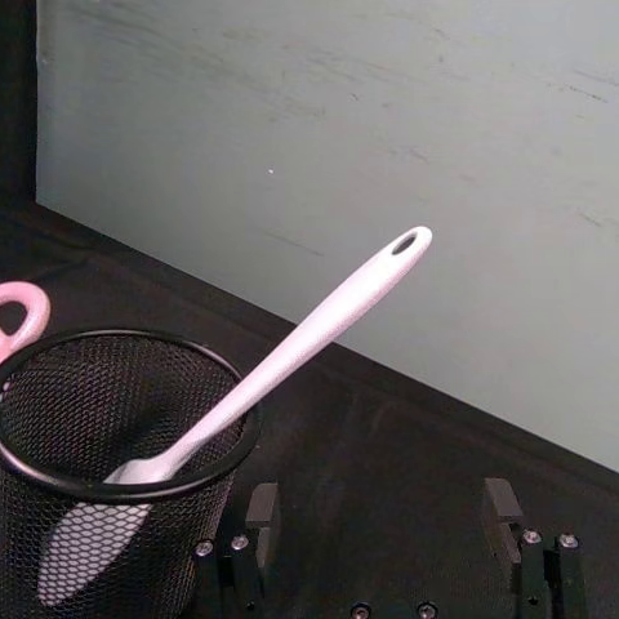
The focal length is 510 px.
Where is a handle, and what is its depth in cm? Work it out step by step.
Position in the image: (382, 271)
Edge pixels: (170, 465), (428, 230)
Span in pixels = √((428 − 170)² + (465 − 230)²) = 349 px
Actual span ≈ 12.9 cm
Depth = focal length × actual span / span in pixels = 510 × 12.9 / 349 = 18.9 cm
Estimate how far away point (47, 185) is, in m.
0.868
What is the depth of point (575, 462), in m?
0.398
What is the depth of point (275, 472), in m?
0.310
